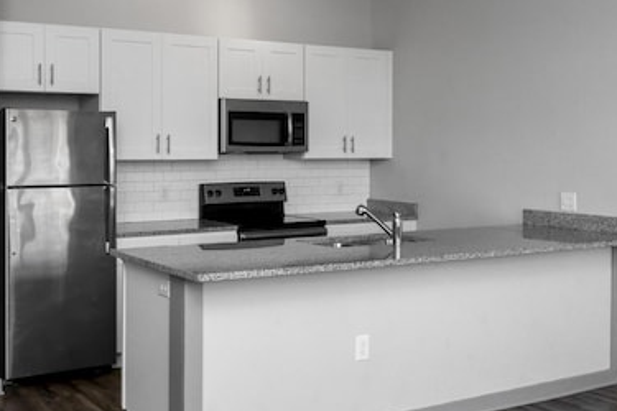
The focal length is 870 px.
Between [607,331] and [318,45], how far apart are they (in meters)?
3.04

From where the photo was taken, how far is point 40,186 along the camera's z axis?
4893mm

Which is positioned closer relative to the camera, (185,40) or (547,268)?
(547,268)

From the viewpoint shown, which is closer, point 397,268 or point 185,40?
point 397,268

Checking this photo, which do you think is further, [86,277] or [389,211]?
[389,211]

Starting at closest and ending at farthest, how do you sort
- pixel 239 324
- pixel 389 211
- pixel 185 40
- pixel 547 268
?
pixel 239 324, pixel 547 268, pixel 185 40, pixel 389 211

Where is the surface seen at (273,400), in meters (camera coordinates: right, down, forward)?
(-0.15, 0.83, 3.71)

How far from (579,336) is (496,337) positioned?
66cm

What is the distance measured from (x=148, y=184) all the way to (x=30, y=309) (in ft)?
4.50

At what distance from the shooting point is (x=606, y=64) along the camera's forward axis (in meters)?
5.05

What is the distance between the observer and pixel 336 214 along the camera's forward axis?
22.1ft

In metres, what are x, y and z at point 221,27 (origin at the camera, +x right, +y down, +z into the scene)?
(-0.63, -1.30, 6.28)

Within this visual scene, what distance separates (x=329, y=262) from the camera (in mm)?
3639

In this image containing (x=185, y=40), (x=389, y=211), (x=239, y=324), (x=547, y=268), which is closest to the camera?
(x=239, y=324)

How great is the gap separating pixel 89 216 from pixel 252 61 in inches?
68.4

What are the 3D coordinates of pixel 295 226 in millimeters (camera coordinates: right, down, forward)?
(-92, 141, 5969)

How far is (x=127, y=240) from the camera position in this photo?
5.30 metres

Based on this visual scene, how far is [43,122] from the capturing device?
4879mm

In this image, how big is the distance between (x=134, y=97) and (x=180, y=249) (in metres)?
1.85

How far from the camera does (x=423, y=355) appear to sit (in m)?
4.19

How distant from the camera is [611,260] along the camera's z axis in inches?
197

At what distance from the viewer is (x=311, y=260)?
3660 millimetres

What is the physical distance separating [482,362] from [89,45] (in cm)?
300
